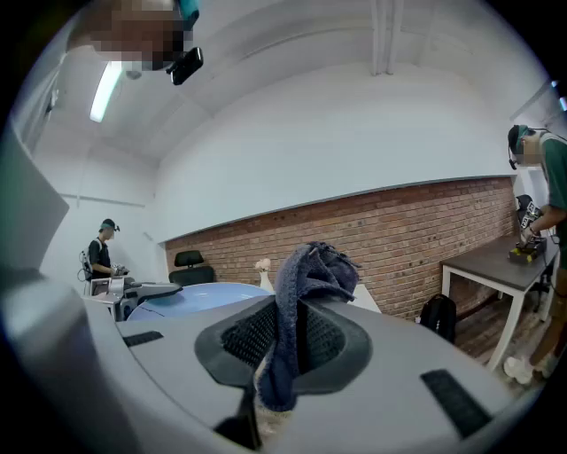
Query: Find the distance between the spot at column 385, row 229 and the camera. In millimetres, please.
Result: 1035 mm.
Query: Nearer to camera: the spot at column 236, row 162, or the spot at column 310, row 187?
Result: The spot at column 310, row 187.
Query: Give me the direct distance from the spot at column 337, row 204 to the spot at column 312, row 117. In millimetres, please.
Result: 955 mm.
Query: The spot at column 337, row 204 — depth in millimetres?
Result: 1188 mm.
